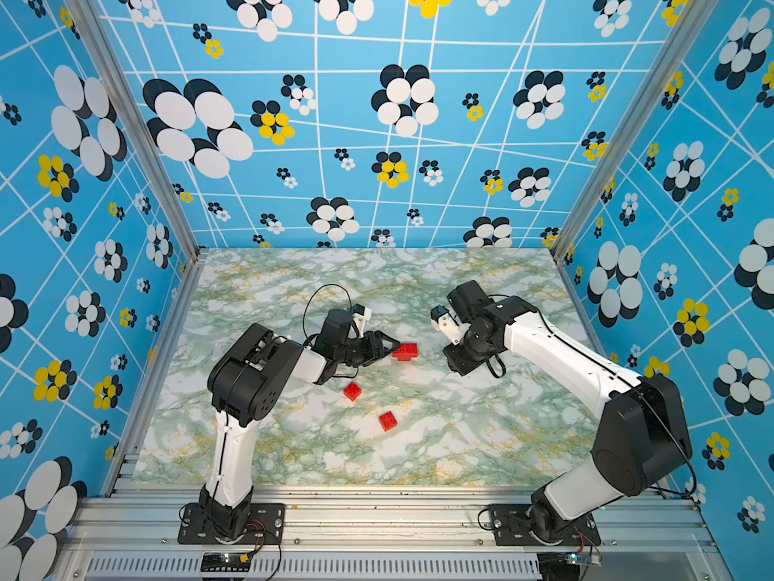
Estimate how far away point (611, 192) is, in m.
1.018
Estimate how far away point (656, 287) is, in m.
0.872
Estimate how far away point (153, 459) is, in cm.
83.5
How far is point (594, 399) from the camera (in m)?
0.480
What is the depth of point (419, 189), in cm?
109.7
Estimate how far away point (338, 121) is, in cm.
95.0
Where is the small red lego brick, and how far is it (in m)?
(388, 422), 0.866 m
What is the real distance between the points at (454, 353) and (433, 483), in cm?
28.1
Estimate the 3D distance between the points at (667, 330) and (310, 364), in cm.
78.6
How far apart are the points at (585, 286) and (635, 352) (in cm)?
25.4
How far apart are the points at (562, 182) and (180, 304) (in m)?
1.149
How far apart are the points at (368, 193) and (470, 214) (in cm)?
32.5
